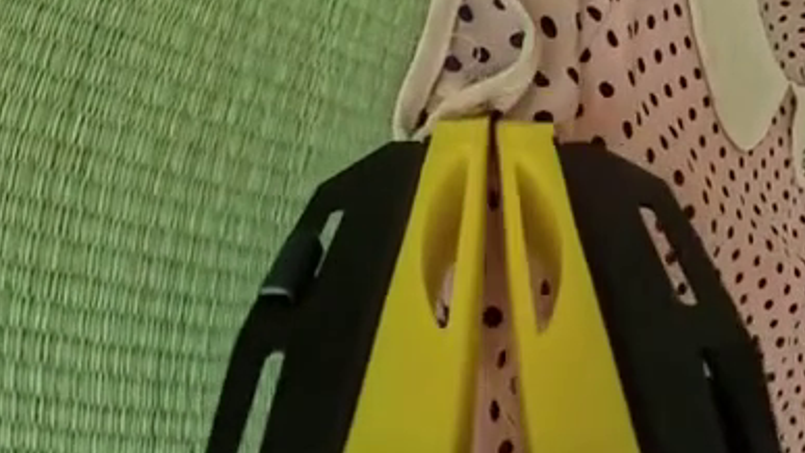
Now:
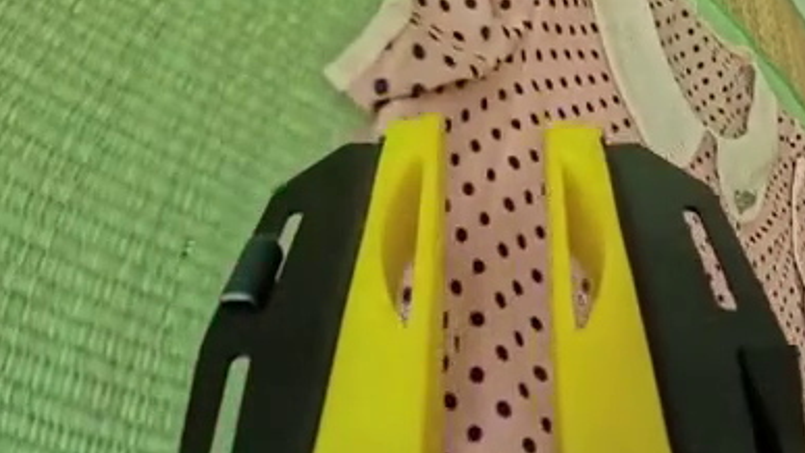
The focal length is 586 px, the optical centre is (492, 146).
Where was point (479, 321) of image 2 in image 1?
hidden
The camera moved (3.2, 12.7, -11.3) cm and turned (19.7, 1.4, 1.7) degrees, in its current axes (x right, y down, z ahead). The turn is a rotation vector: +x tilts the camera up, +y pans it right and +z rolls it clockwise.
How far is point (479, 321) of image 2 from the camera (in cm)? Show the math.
Same point in image 1: hidden, so can't triangulate
Depth by eye: about 34.8 cm
